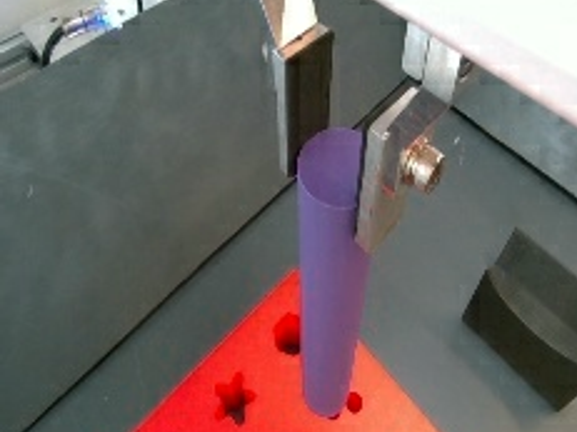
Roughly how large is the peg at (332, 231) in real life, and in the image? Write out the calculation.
Physical size: about 15.7 cm
Endpoints: (331, 128), (336, 415)
Size in pixels = sqrt((336 - 331)^2 + (415 - 128)^2) = 287 px
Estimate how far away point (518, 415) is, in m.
0.395
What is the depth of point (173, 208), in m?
0.433
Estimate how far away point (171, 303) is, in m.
0.442
